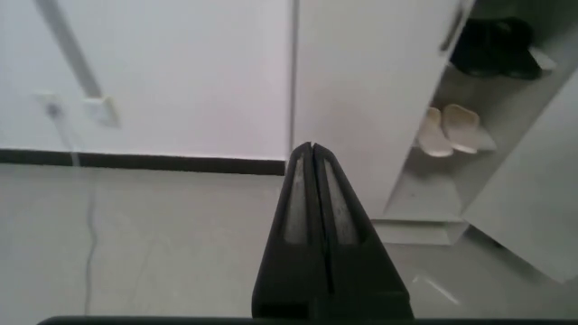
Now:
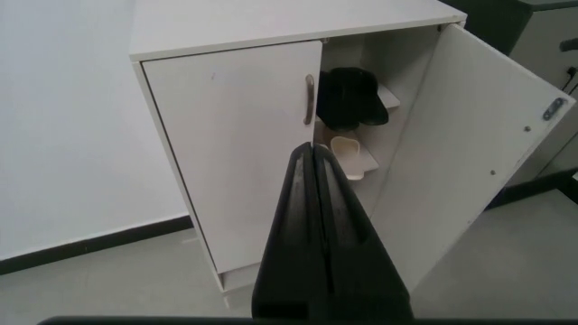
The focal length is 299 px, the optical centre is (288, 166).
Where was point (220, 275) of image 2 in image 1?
hidden
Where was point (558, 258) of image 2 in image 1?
out of view
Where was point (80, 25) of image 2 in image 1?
out of view
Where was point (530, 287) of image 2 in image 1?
out of view
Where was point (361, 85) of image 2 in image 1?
[511, 36]
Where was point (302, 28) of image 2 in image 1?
out of view
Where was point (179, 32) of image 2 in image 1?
out of view
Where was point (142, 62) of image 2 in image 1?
out of view
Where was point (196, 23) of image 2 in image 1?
out of view
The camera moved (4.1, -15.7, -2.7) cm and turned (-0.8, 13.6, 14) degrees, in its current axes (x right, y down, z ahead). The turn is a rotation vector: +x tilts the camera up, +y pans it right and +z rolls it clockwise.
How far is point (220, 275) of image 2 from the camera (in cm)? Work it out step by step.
Same point in image 1: hidden, so can't triangulate
Estimated depth ≈ 86.3 cm
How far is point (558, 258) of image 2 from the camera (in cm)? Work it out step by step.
Same point in image 1: out of view, so can't triangulate
Estimated depth ≈ 104.8 cm
